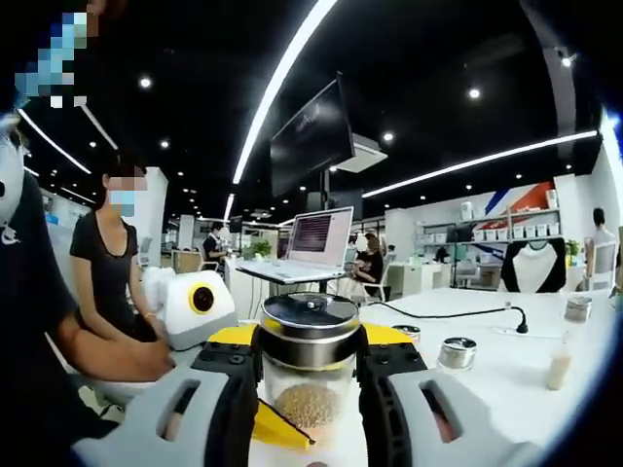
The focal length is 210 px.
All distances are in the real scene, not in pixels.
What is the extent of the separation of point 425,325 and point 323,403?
492 millimetres

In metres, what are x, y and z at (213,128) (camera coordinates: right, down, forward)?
(-1.686, -1.840, 3.011)

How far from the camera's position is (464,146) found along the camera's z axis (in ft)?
9.156

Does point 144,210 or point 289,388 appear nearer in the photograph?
point 289,388

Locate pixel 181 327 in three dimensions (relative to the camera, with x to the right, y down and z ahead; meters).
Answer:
(-0.102, 0.075, 0.128)

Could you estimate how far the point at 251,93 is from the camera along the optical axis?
7.469 feet

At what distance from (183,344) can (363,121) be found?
11.171 ft

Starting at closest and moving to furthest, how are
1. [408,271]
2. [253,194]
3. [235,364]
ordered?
[235,364]
[408,271]
[253,194]

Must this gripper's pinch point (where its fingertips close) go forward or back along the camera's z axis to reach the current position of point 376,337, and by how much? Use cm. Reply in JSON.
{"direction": "back", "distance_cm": 4.1}

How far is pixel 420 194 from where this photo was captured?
16.532 ft

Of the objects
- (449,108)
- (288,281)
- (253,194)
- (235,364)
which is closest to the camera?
(235,364)

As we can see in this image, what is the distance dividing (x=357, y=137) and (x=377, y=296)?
2276 millimetres

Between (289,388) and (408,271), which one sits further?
(408,271)

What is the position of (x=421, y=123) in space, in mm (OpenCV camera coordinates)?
(1776, -1758, 2588)

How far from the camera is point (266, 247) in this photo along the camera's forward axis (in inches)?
127.46

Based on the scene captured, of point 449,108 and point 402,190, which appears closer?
point 449,108

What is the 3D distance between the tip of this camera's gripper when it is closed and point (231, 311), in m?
0.098

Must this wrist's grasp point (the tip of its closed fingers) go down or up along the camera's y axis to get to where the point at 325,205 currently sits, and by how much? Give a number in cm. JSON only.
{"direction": "up", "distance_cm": 17.6}

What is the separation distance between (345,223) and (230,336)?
688mm

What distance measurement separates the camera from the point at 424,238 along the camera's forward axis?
4957 mm

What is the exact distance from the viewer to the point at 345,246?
27.98 inches

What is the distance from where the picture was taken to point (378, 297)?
2373mm

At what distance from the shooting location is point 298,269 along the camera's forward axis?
71.4cm

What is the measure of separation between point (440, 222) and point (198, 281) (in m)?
5.783

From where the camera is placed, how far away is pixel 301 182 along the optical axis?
2.840ft

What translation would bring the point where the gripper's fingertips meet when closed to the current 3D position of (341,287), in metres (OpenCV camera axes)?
(0.358, 0.577, 2.200)

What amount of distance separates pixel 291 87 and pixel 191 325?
2932 mm
